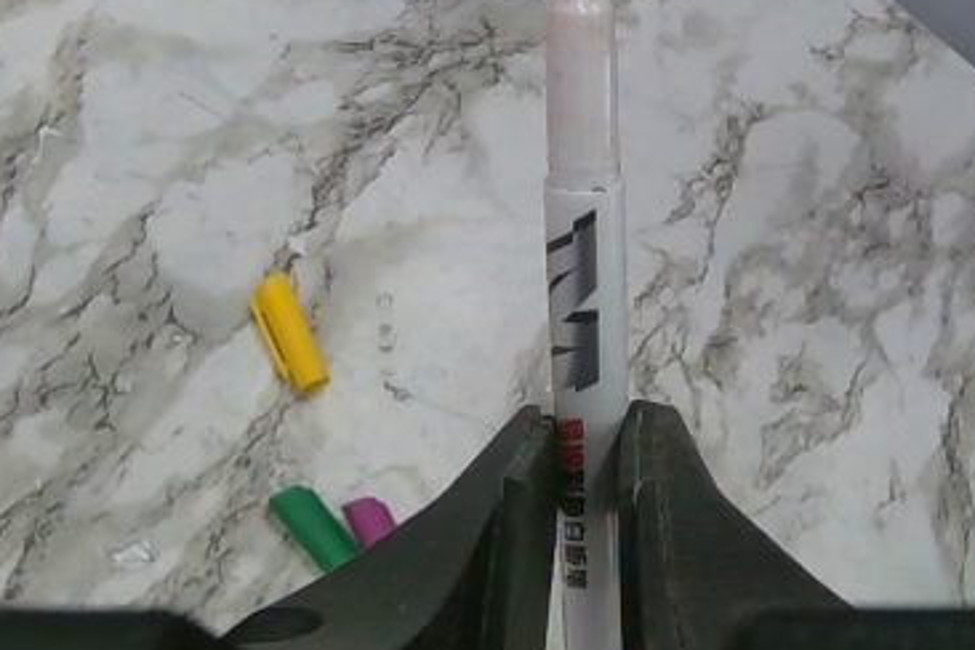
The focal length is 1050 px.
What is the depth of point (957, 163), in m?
0.57
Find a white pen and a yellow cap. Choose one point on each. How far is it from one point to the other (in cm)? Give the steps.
White pen: pixel (582, 193), depth ≈ 12.5 cm
Yellow cap: pixel (278, 313), depth ≈ 35.4 cm
Gap across the image ≈ 11.7 cm
Depth gap = 35.4 - 12.5 = 22.9 cm
Total distance = √(gap across the image² + depth gap²) = √(11.7² + 22.9²) = 25.7 cm
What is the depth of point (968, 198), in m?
0.56
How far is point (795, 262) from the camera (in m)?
0.48
